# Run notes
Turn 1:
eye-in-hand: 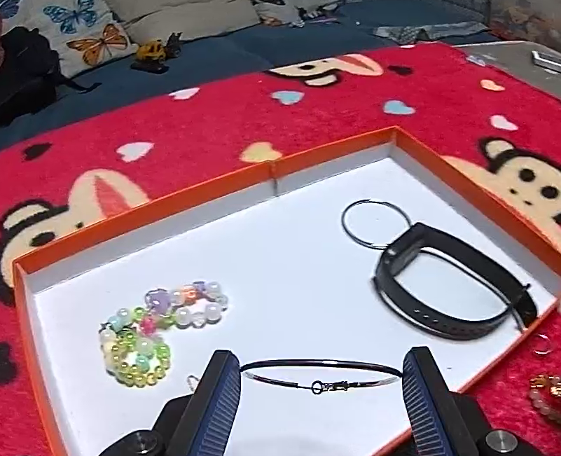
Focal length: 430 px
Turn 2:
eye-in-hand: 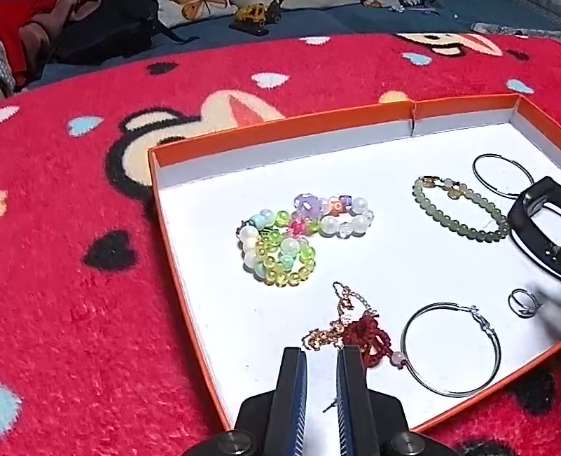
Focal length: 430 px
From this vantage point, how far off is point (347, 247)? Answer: I'd say 22.9 cm.
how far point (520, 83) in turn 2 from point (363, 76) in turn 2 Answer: Estimated: 17.8 cm.
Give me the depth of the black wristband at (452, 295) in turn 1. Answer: I'd estimate 24.7 cm.
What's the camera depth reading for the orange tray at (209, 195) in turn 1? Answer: Roughly 28.2 cm from the viewpoint.
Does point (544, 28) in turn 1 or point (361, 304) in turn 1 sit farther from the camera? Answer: My answer is point (544, 28) in turn 1.
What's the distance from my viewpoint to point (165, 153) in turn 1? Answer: Its depth is about 35.6 cm.
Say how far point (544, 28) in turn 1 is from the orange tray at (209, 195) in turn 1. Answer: About 189.0 cm.
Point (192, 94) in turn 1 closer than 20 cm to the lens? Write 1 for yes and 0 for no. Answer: 0
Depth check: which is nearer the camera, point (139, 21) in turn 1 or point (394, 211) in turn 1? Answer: I'd say point (394, 211) in turn 1.
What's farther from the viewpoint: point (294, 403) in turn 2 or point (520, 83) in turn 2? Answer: Point (520, 83) in turn 2 is the farther one.
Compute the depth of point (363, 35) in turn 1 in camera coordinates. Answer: About 157.4 cm from the camera.
